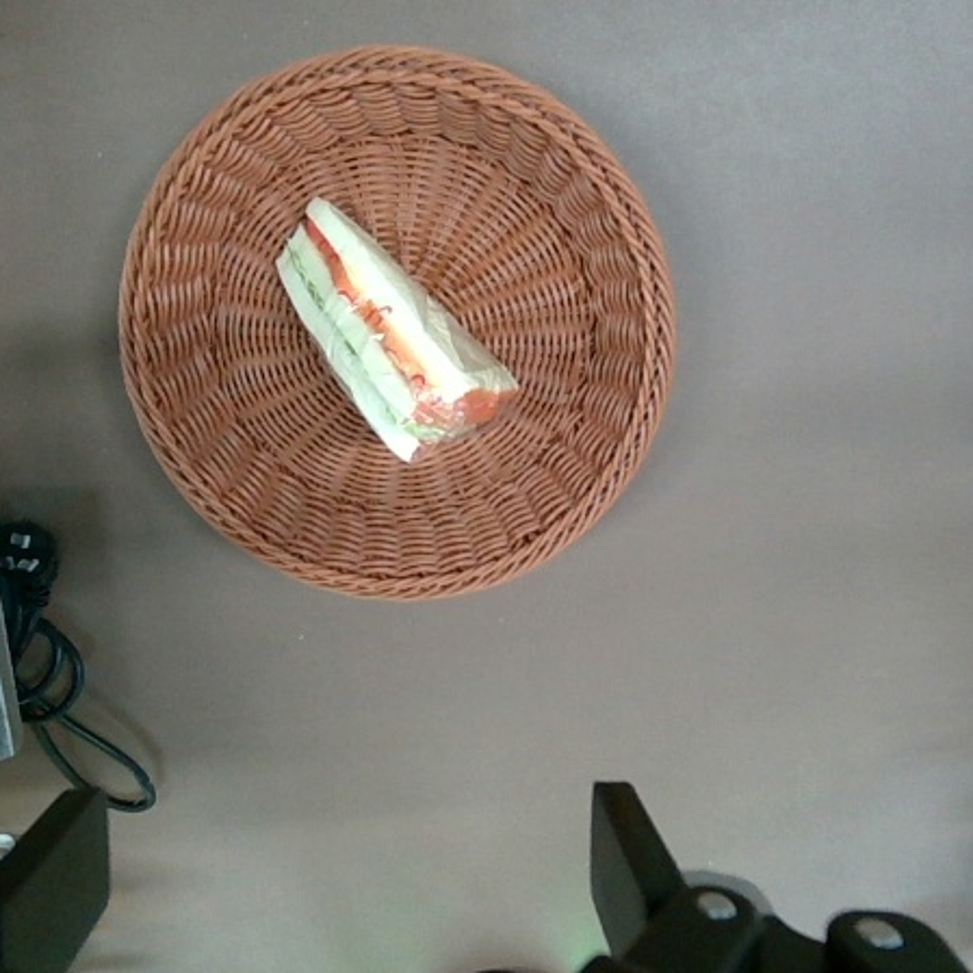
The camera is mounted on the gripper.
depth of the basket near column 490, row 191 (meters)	0.455
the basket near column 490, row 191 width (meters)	0.288
